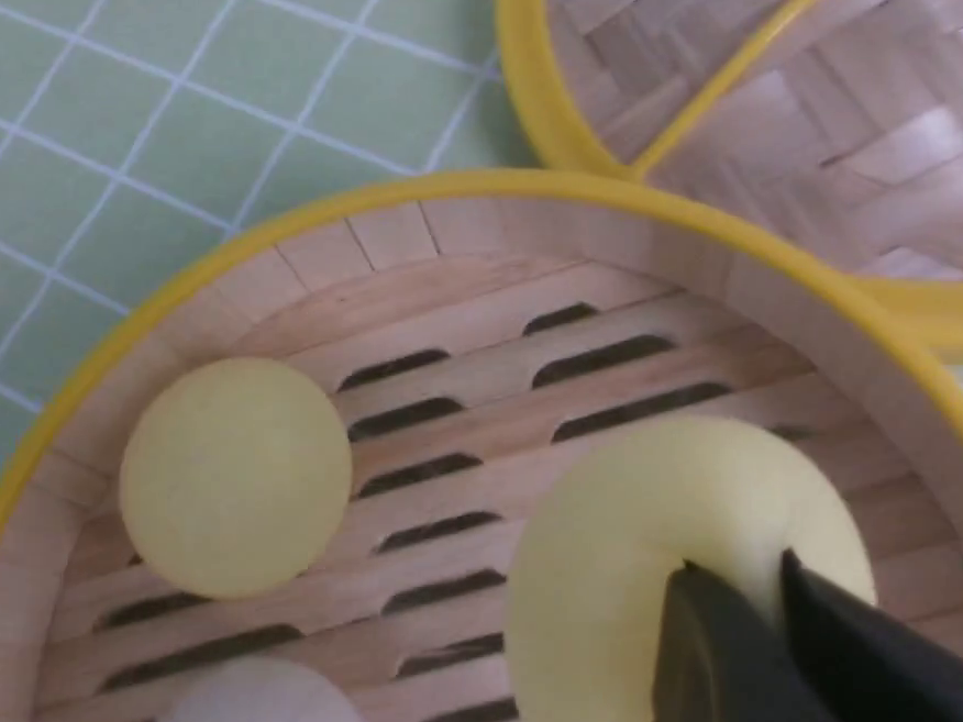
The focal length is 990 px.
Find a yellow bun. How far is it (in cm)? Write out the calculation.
Pixel: (699, 492)
Edges: (518, 705), (809, 460)
Size in the image = √((809 − 518)² + (705 − 460)²) = 380 px
Real size ≈ 5.1 cm
Distance = focal length × real size ÷ size in the image = 990 × 5.1 ÷ 380 = 13.3 cm
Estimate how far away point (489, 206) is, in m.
0.23
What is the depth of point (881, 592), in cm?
21.0
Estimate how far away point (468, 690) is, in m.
0.22
